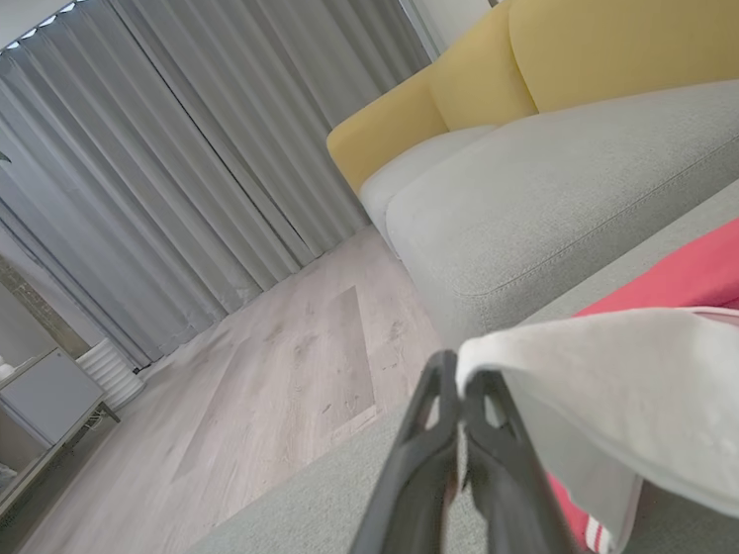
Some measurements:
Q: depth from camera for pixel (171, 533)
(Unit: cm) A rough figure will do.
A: ~125 cm
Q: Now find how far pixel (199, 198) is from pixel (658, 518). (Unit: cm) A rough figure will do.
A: ~366 cm
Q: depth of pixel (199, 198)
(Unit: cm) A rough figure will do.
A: ~354 cm
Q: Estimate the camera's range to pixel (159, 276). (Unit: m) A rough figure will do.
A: ~3.63 m
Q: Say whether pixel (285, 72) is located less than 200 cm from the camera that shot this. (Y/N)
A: N
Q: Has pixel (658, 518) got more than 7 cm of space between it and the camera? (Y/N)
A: Y
